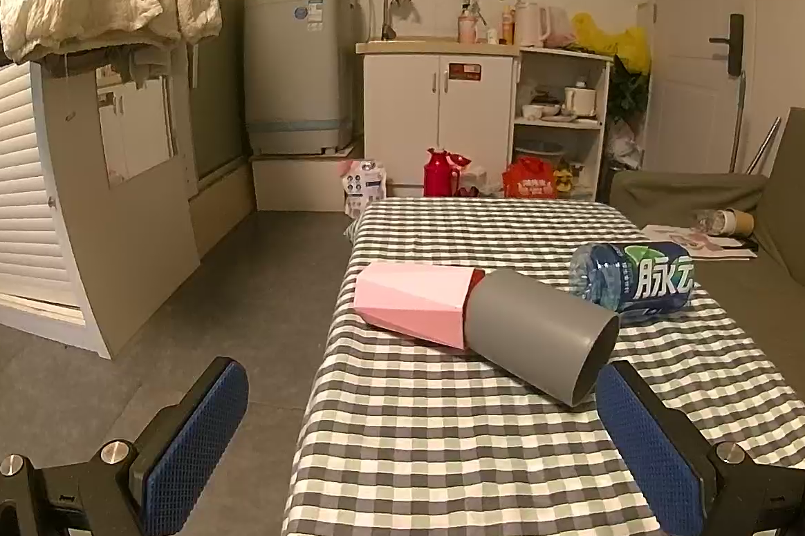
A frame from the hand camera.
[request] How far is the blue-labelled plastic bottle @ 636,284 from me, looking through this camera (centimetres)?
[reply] ~32.9 cm
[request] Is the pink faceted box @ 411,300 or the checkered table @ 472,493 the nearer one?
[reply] the checkered table
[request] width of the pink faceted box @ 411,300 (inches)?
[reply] ~2.3 in
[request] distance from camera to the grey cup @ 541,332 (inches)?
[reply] ~10.3 in
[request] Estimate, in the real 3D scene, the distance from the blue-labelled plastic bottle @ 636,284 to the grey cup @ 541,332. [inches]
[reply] ~5.0 in
